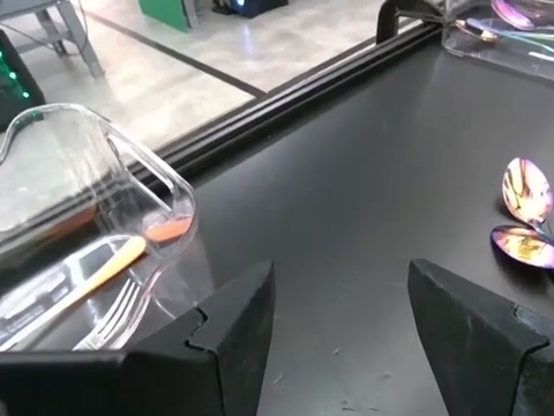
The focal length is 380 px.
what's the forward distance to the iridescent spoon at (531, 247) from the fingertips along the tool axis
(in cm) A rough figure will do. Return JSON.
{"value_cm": 13}

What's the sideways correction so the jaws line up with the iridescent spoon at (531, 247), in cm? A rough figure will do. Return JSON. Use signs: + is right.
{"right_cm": 14}

